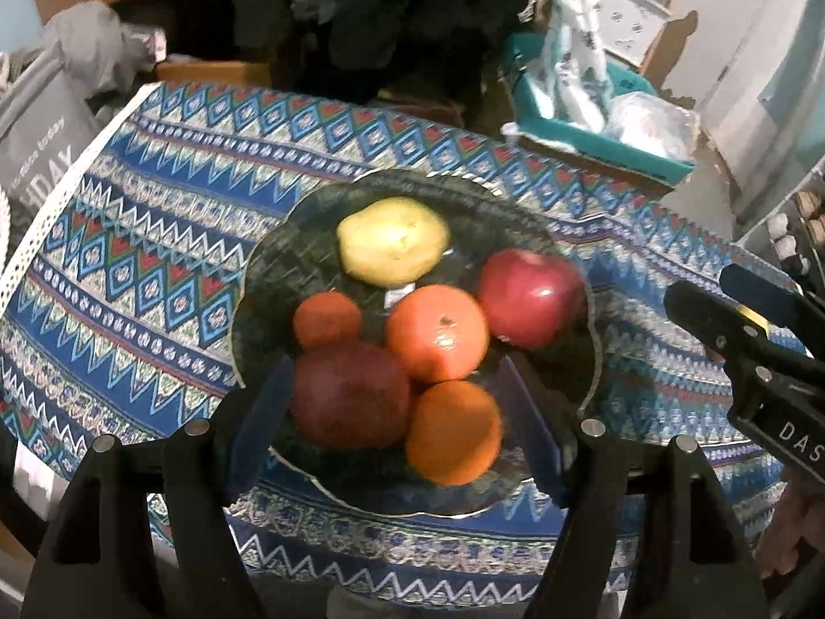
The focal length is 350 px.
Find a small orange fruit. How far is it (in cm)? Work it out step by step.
Position in the image: (327, 319)
Endpoints: (293, 326), (361, 311)
Size in the image = sqrt((361 - 293)^2 + (326 - 311)^2) = 70 px
Real size ≈ 4.5 cm
Depth = focal length * real size / size in the image = 350 * 4.5 / 70 = 22.5 cm
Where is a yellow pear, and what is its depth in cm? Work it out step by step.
Position in the image: (393, 239)
Endpoints: (341, 259), (447, 224)
Size in the image = sqrt((447 - 341)^2 + (259 - 224)^2) = 112 px
Real size ≈ 7.9 cm
Depth = focal length * real size / size in the image = 350 * 7.9 / 112 = 24.7 cm
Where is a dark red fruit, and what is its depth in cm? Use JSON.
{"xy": [347, 393], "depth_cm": 16.9}
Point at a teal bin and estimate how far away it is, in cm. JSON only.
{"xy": [596, 143], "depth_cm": 43.0}
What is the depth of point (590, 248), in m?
0.290
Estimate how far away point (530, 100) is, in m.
0.434
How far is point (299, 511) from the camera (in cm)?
17.5
